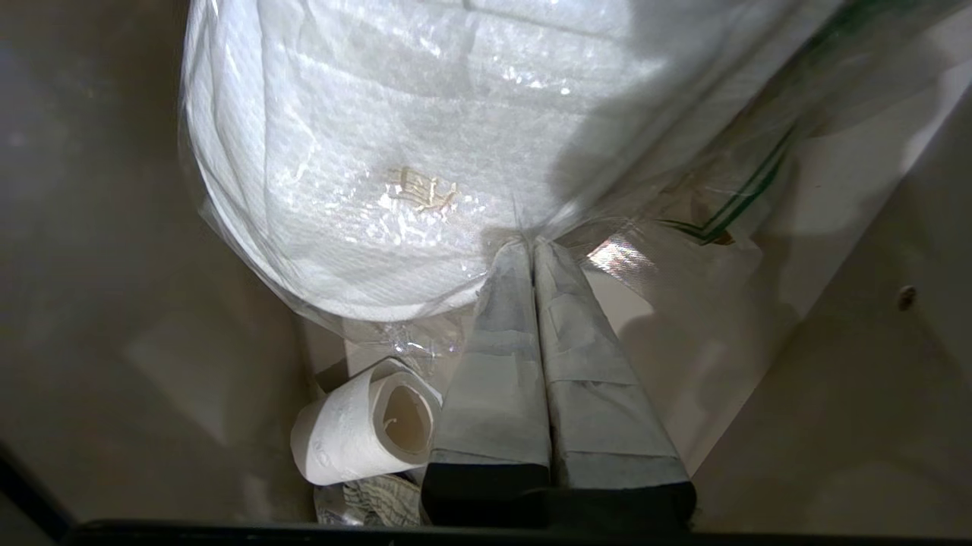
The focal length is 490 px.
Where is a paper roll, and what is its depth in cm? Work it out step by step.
Pixel: (362, 429)
Opposite edges: (341, 387), (391, 473)
Size in pixels = √((391 - 341)² + (473 - 387)²) = 99 px
Real size ≈ 6.3 cm
Depth = focal length · real size / size in pixels = 490 · 6.3 / 99 = 31.2 cm
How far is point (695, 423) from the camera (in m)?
0.264
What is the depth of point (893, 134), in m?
0.159
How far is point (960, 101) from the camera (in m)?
0.149
